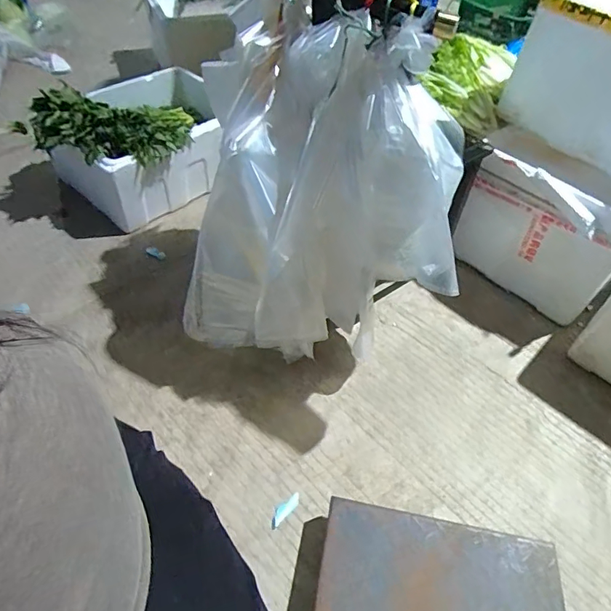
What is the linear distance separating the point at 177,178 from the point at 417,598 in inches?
51.35

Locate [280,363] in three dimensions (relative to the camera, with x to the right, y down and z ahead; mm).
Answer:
(-64, 147, 1145)

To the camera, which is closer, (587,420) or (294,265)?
(294,265)

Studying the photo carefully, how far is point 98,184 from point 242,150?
2.968 ft

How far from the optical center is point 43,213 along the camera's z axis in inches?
64.89

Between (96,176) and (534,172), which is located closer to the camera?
(534,172)

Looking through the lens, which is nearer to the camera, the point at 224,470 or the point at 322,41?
the point at 322,41

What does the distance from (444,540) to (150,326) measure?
982 millimetres

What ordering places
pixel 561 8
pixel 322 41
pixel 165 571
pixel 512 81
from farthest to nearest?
pixel 512 81, pixel 561 8, pixel 322 41, pixel 165 571

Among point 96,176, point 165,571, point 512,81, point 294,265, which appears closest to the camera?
point 165,571

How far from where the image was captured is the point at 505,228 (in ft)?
3.993

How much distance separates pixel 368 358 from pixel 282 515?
1.433ft

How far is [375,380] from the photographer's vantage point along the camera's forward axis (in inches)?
44.54

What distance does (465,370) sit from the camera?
1.156 m

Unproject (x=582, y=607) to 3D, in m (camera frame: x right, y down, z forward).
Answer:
(0.498, 0.544, 0.811)

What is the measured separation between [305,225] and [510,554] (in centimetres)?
69.2

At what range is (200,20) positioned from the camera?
218.9 centimetres

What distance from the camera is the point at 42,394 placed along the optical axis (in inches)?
6.06

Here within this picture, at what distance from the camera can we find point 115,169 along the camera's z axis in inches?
56.59

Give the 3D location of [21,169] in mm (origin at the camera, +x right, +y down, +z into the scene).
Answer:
(-1145, -547, 1816)

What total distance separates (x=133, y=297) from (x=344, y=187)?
2.955 ft

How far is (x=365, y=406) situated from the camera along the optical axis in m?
1.083

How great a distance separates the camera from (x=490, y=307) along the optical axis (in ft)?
4.271
